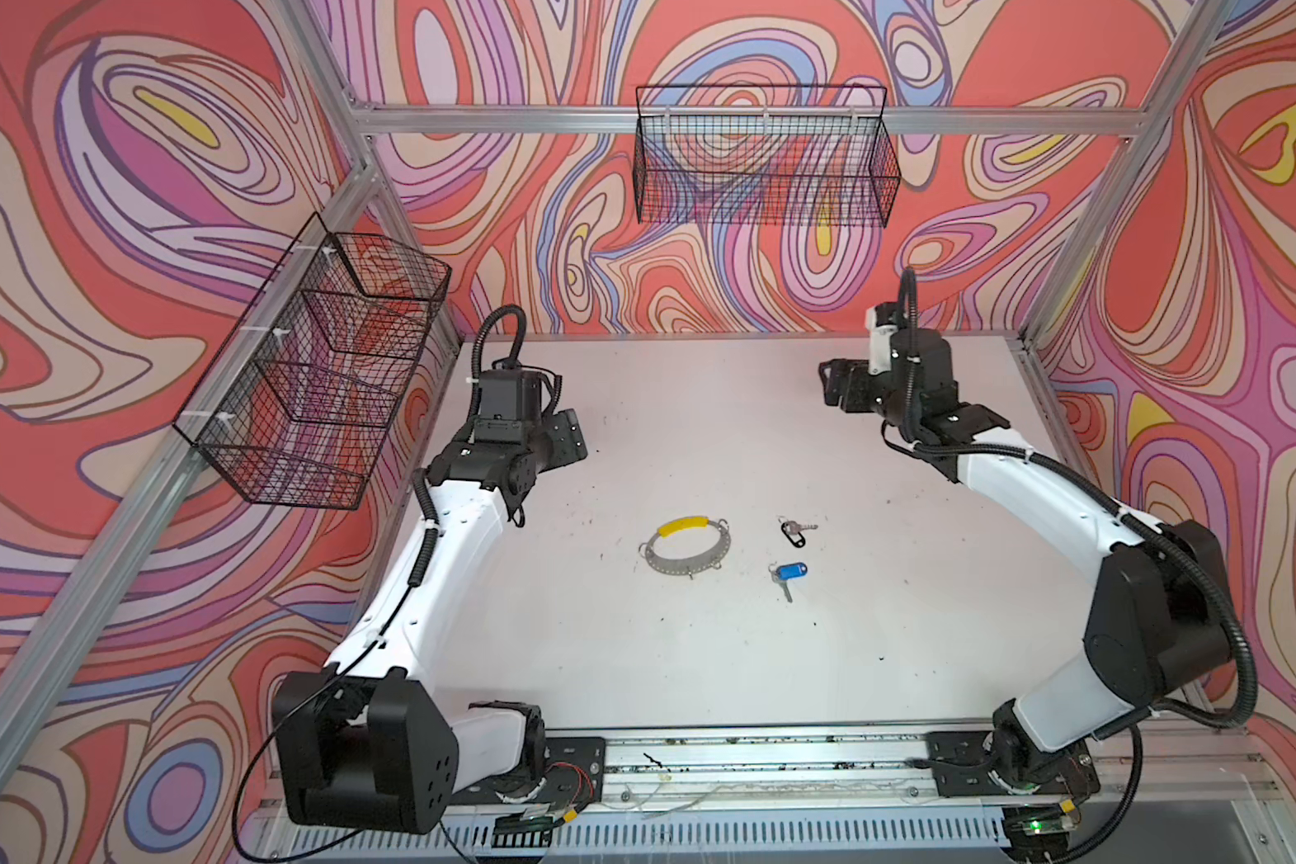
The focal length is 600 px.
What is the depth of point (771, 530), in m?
0.965
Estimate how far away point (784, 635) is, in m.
0.861
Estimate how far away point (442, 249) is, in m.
1.110
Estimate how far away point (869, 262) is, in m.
1.165
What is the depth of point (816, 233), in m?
1.121
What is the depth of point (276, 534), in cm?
77.6
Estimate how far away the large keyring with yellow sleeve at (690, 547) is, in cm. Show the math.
Opposite edges: (649, 564), (731, 530)
Physical span: about 13.6 cm
Apparent span = sqrt((731 - 649)^2 + (564 - 530)^2) = 89 px
Depth = focal length * physical span / apparent span = 600 * 13.6 / 89 = 91.7 cm
